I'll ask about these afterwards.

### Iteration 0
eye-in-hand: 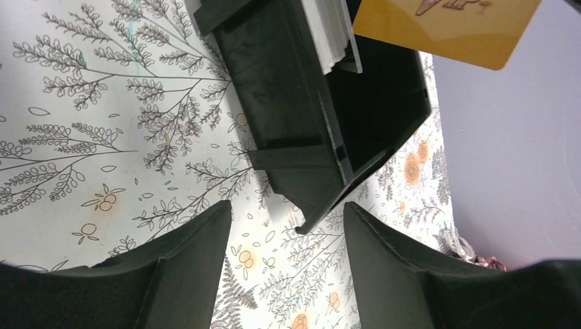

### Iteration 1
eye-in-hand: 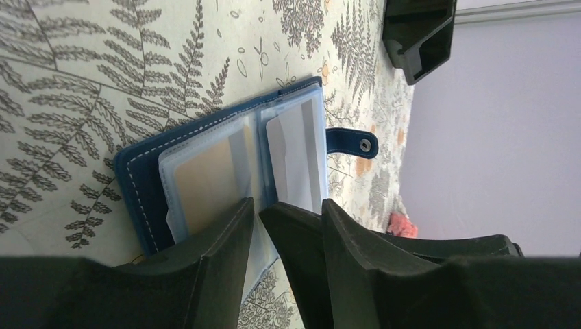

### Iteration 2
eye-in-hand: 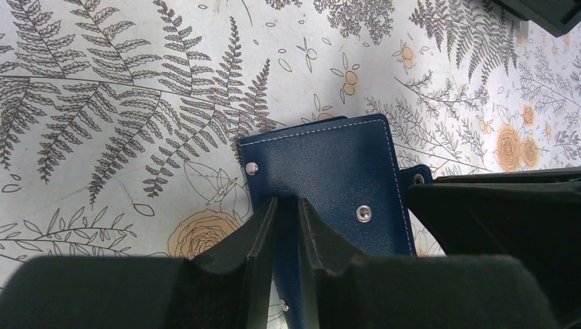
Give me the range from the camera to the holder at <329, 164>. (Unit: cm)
approximately 15.5 centimetres

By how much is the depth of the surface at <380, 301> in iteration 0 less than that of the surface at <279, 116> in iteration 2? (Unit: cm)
8.1 centimetres

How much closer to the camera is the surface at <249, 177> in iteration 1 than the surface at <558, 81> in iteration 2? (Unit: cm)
19.2 centimetres

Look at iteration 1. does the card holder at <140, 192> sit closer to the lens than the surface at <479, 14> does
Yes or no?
yes

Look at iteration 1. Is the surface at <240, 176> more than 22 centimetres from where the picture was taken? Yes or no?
no

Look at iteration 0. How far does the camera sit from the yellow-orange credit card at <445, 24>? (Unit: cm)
approximately 14.5 centimetres

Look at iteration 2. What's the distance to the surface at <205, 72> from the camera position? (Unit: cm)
approximately 14.6 centimetres

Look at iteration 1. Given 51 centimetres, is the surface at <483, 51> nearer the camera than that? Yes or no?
no

